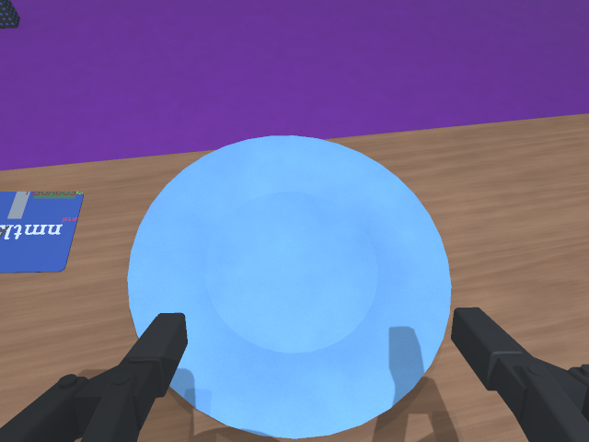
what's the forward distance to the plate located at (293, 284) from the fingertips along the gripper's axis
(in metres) About 0.069 metres.
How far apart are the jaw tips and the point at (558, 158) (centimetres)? Distance is 25.2 centimetres.
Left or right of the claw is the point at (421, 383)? Going by the photo, right.
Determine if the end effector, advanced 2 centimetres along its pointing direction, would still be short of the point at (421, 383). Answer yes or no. Yes.
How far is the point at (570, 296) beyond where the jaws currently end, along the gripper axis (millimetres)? 78 millimetres or so.
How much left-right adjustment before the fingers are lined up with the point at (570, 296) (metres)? Around 0.159 metres to the right.
